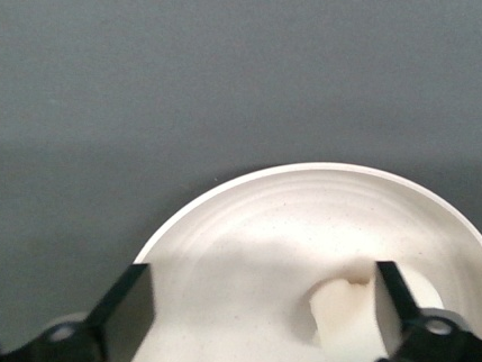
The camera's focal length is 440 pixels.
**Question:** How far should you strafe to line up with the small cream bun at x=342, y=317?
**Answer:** right: 3.4 centimeters

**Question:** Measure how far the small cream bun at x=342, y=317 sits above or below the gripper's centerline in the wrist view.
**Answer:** down: 3.2 centimeters

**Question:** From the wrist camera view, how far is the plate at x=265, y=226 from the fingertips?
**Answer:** approximately 5.4 centimeters

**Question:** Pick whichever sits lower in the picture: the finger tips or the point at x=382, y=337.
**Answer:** the point at x=382, y=337

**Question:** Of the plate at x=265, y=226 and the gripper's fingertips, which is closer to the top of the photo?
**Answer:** the plate at x=265, y=226

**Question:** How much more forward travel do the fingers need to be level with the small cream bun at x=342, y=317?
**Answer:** approximately 4.3 centimeters

